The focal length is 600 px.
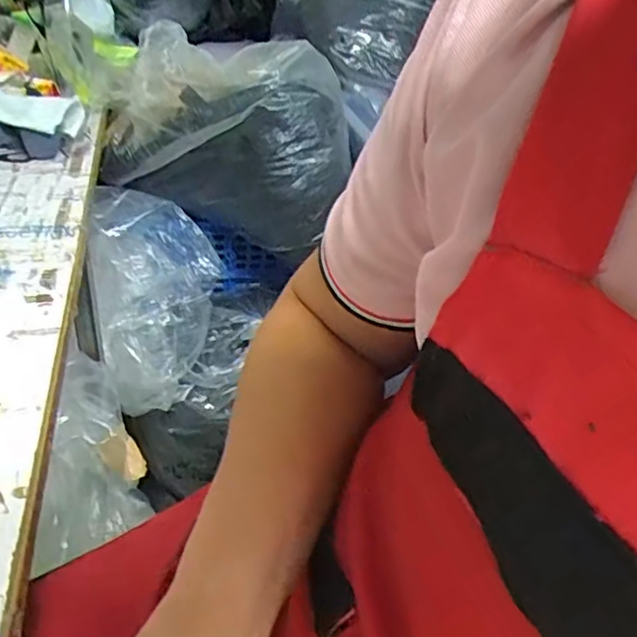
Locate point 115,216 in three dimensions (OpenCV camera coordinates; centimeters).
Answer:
(-30.8, -15.4, 91.7)

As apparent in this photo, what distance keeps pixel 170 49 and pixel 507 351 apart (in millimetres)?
842

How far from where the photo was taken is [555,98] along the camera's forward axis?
0.186 meters

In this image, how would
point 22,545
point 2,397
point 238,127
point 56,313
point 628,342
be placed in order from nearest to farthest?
1. point 628,342
2. point 22,545
3. point 2,397
4. point 56,313
5. point 238,127

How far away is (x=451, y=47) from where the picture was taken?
22.1 centimetres

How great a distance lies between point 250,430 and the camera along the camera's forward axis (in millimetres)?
311

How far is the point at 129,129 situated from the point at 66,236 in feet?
1.112

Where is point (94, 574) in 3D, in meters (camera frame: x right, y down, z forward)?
(-0.150, 0.171, 0.405)

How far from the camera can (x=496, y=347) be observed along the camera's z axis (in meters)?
0.192

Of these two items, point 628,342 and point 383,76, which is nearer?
point 628,342

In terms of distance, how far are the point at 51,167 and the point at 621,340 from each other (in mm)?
749

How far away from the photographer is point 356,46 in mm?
1236

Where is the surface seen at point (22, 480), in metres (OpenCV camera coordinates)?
(-0.182, 0.100, 0.373)

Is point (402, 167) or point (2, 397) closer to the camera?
point (402, 167)

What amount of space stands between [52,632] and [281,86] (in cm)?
72.2

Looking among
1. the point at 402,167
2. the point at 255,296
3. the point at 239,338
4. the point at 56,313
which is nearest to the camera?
the point at 402,167

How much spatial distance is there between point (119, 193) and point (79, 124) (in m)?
0.131

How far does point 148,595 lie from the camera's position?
1.296ft

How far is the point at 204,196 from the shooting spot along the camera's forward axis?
0.932m

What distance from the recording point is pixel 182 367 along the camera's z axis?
0.917m

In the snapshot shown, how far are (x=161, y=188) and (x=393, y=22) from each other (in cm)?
65.9

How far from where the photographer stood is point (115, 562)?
1.335 feet

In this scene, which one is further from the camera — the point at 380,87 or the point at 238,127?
the point at 380,87
